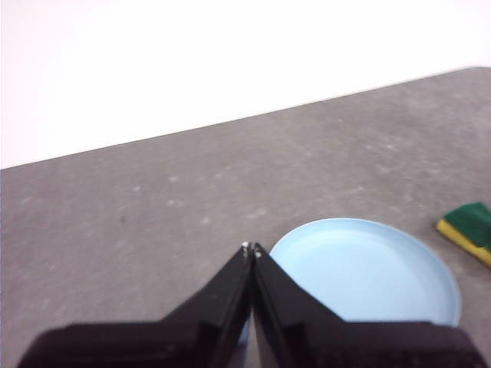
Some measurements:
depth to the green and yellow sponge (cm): 43.9
